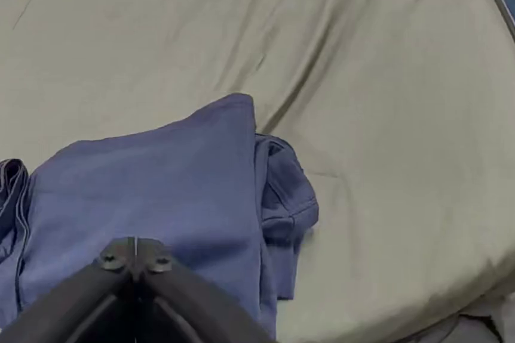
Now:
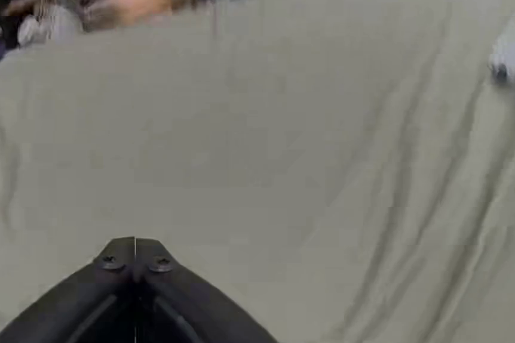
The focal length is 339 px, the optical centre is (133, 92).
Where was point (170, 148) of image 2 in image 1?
[76, 23]
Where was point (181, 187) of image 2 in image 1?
[85, 42]
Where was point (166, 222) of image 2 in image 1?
[75, 68]
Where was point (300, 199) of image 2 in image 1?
[179, 17]
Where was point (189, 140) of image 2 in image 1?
[90, 13]
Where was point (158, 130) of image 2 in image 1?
[66, 16]
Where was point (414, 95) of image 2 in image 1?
out of view
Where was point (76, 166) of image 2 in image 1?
[3, 64]
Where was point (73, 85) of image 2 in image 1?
out of view
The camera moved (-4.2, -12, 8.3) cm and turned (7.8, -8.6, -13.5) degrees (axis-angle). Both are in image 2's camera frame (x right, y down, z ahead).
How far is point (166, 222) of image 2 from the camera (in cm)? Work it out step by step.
Same point in image 1: (75, 68)
Lens distortion: too large to triangulate
Depth by eye ≈ 34.2 cm
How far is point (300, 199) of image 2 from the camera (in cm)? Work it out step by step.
Same point in image 1: (179, 17)
Lens distortion: too large to triangulate
Depth by eye ≈ 30.0 cm
